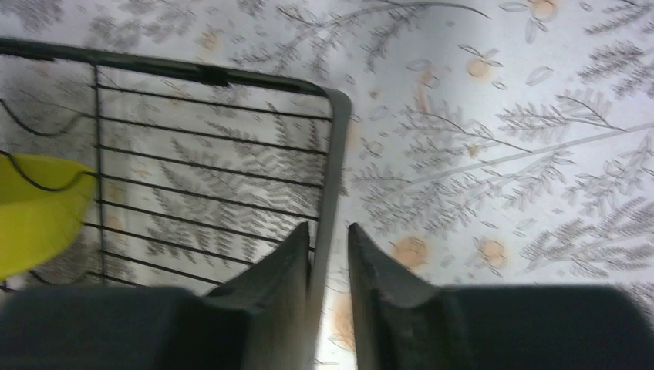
Prompt: Estimate depth: point <452, 29>.
Response: about 16.7cm

Prompt: What's the depth to point <106, 59>?
Response: about 21.8cm

Prompt: Depth of point <139, 92> from the viewer?
Response: about 21.7cm

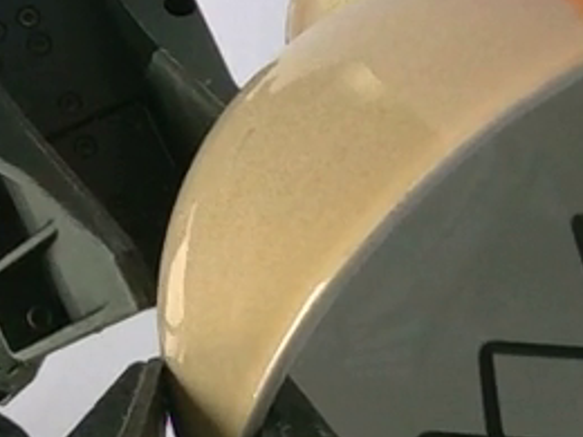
Prompt: Estimate depth: point <288, 216>.
Response: about 12.5cm

Prompt: What's the depth to point <438, 16>?
Response: about 13.8cm

Prompt: Depth of point <72, 312> from the viewer?
Response: about 22.0cm

